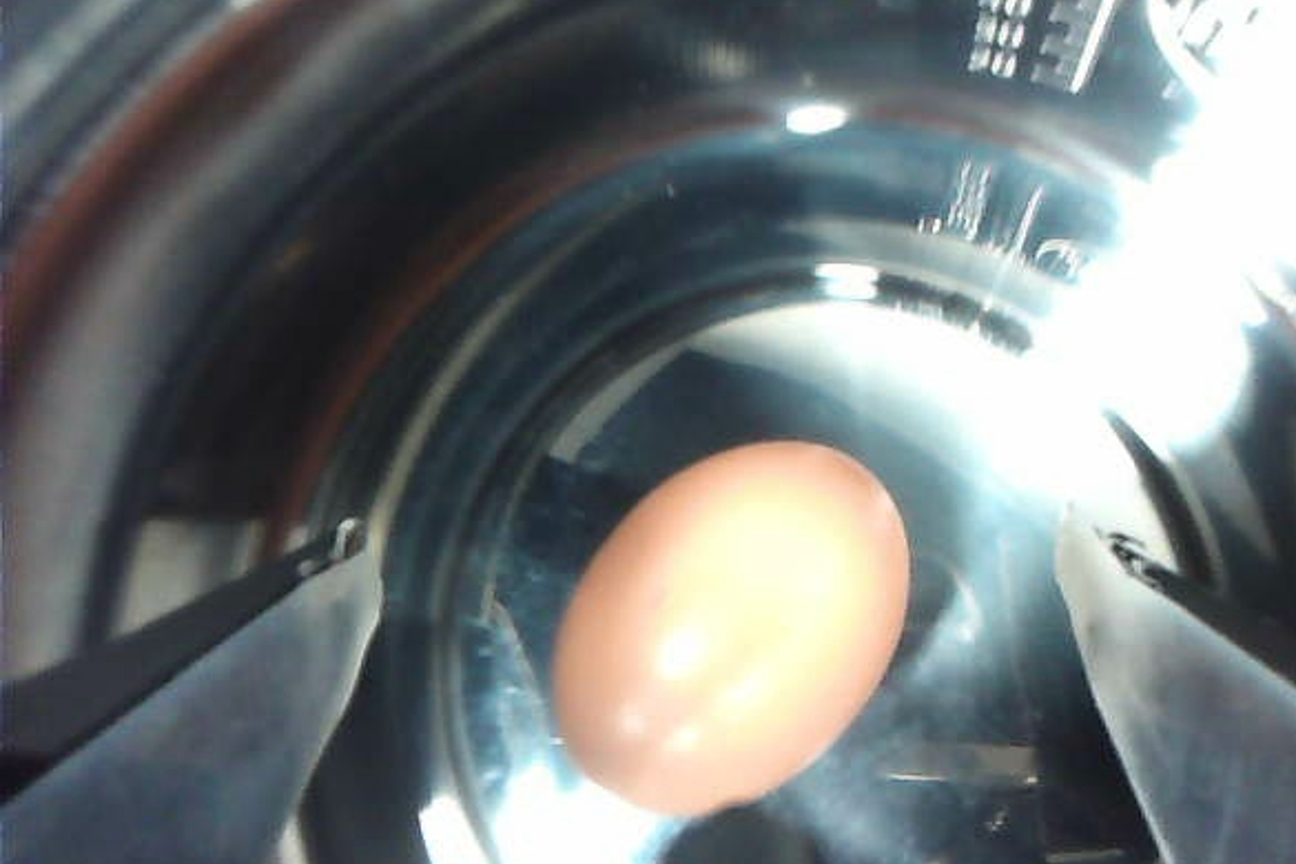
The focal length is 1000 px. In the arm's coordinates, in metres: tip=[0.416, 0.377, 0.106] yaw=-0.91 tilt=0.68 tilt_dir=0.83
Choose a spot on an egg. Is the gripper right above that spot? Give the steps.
Egg: at (732, 628)
Where the gripper would land: (725, 550)
Offset right in the picture: about 0.001 m
Offset up in the picture: about -0.010 m
Picture right, in the arm's axes = (cos(yaw), sin(yaw)) = (cos(-0.91), sin(-0.91)) = (0.614, -0.790)
Picture up, in the arm's axes = (-sin(yaw), cos(yaw)) = (0.790, 0.614)
Move = offset right * picture right + offset up * picture up = 0.001 * (0.614, -0.790) + (-0.010) * (0.790, 0.614) = (-0.007, -0.007) m
Target = tip + move = (0.416, 0.377) + (-0.007, -0.007) = (0.409, 0.370) m
Length of the move = sqrt((-0.007)^2 + (-0.007)^2) = 0.010 m
Lined up (within 0.02 m)? 0.010 < 0.02, so yes
